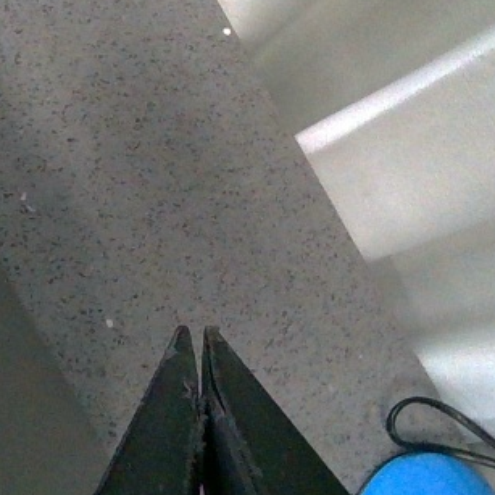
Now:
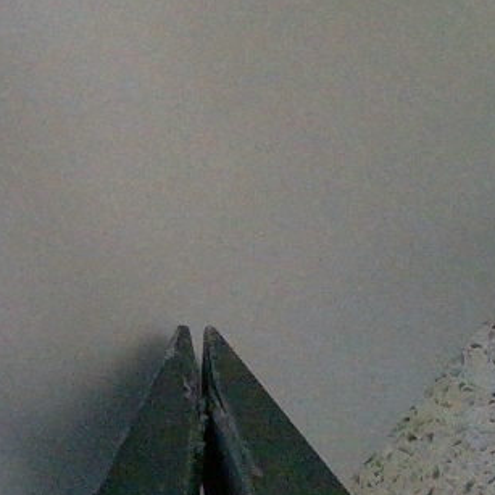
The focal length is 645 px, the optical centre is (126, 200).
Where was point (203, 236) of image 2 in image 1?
out of view
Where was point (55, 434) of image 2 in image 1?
out of view
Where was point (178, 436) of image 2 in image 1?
on the gripper
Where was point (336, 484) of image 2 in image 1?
on the gripper
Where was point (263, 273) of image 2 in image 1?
out of view
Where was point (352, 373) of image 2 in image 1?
out of view
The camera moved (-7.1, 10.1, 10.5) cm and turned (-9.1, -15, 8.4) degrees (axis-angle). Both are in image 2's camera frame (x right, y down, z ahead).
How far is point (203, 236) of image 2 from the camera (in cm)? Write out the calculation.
Match in image 1: out of view, so can't triangulate
Depth ≈ 12.0 cm
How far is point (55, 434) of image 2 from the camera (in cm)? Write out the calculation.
Match in image 1: out of view, so can't triangulate
Depth ≈ 10.6 cm
